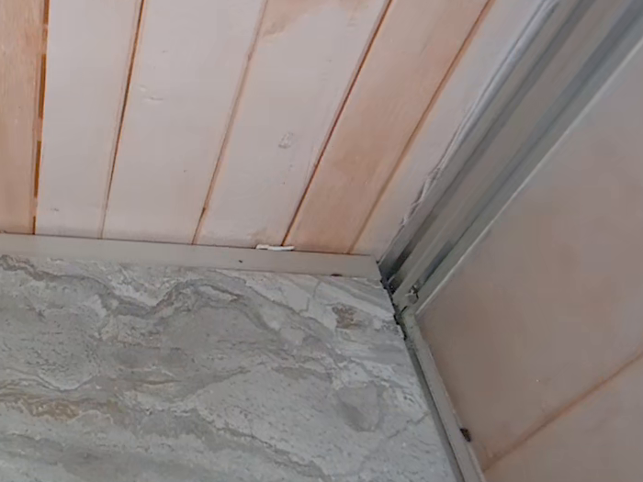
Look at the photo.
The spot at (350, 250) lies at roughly 51 centimetres from the camera.
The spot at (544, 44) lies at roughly 40 centimetres from the camera.
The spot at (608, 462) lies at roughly 39 centimetres from the camera.
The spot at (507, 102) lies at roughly 42 centimetres from the camera.
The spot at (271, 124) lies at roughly 41 centimetres from the camera.
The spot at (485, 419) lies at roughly 47 centimetres from the camera.
